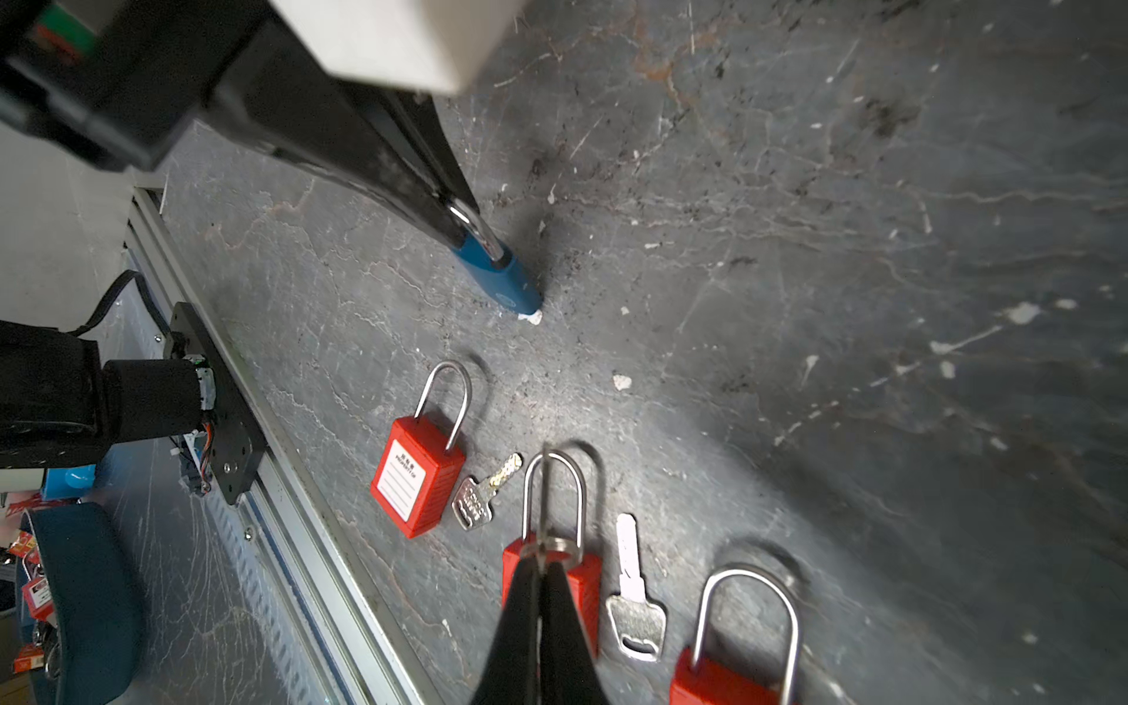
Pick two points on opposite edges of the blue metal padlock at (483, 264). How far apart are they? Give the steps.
Physical span ≈ 1.9 cm
Opposite edges: (471, 276), (506, 245)
Span in the image = √((506 − 471)² + (276 − 245)²) = 47 px
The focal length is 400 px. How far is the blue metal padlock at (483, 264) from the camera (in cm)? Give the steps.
Depth = focal length × physical span / span in the image = 400 × 1.9 / 47 = 16.2 cm
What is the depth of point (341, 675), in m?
0.27
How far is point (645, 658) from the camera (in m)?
0.16
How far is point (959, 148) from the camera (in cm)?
11.2
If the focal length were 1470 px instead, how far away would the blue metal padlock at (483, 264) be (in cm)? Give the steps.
Depth = focal length × physical span / span in the image = 1470 × 1.9 / 47 = 59.4 cm
